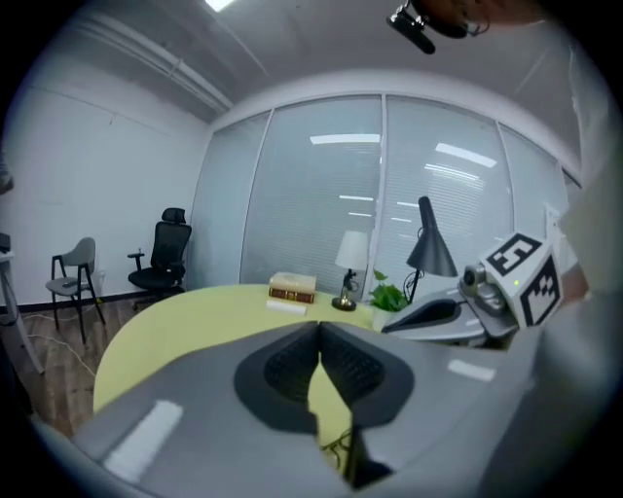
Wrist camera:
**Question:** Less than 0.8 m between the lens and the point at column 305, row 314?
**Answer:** Yes

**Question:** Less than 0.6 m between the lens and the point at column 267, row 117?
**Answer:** No

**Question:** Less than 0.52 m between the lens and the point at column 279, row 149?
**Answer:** No

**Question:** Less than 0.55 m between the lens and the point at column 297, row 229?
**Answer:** No

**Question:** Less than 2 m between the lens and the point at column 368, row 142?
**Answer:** Yes

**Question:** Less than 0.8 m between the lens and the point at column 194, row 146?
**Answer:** No

